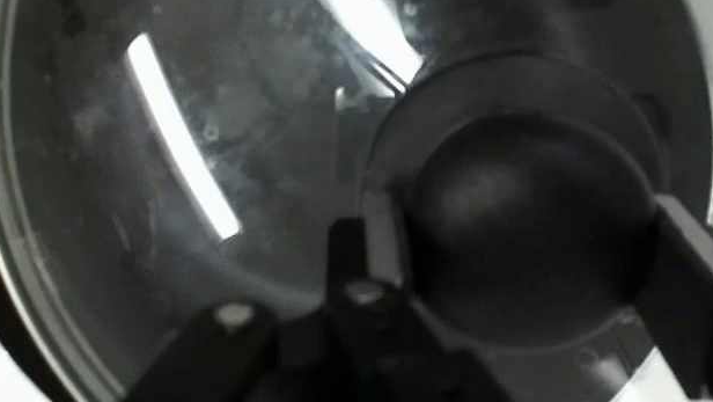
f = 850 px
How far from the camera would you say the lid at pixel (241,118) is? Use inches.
9.8 in
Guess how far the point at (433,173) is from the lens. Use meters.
0.161 m
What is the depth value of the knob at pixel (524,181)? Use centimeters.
15.7 cm
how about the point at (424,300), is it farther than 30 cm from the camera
no
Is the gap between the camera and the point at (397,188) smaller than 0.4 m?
yes
